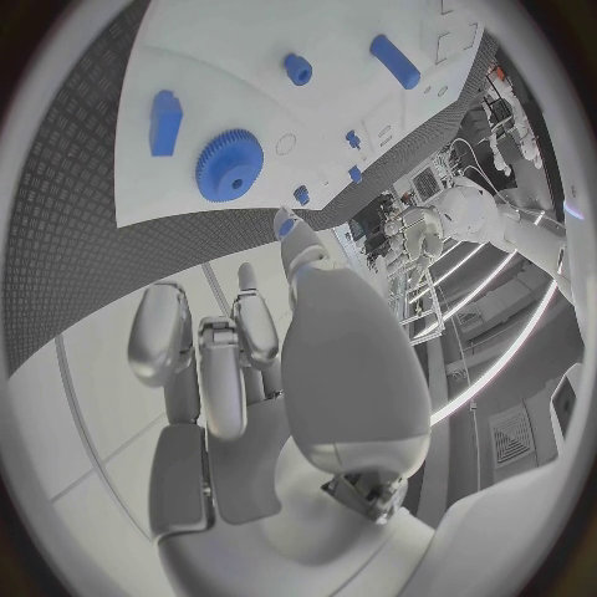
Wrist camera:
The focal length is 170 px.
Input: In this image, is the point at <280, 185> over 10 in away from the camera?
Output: nope
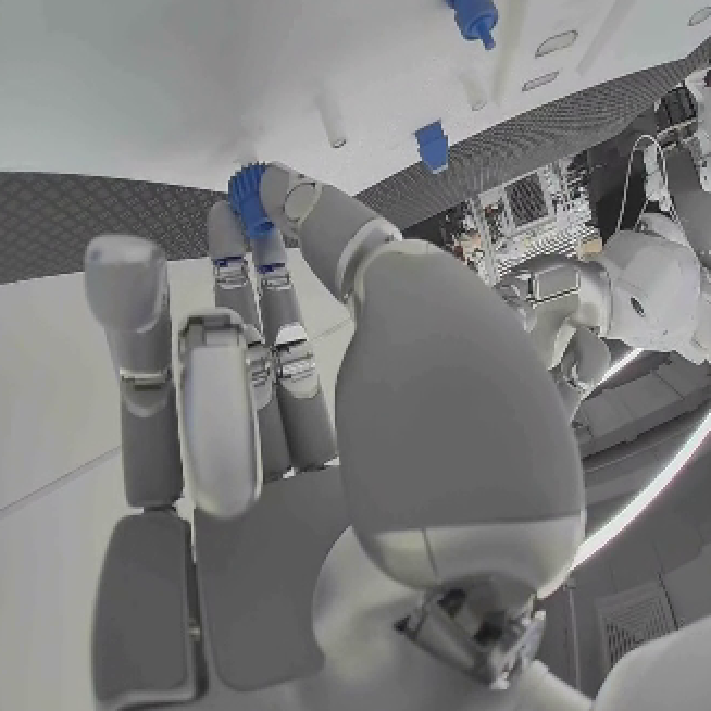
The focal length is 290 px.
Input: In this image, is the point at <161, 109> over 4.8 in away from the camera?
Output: nope
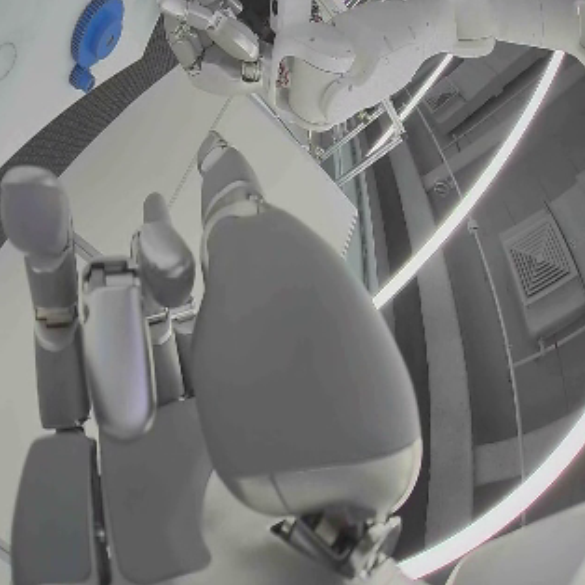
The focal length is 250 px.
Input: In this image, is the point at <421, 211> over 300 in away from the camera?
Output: nope
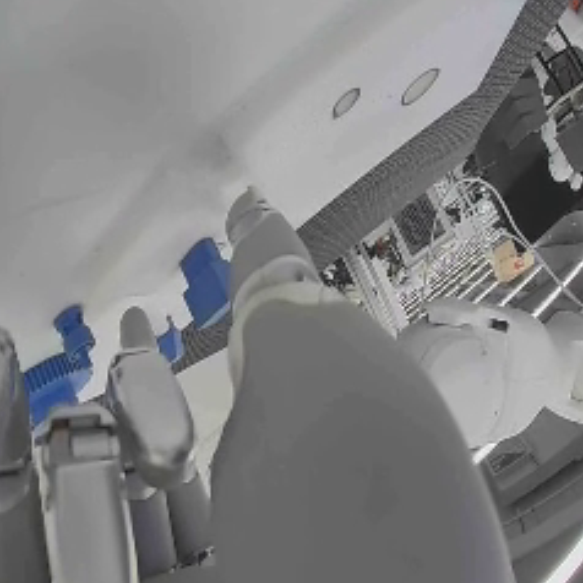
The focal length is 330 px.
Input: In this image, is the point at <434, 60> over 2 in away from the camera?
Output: yep
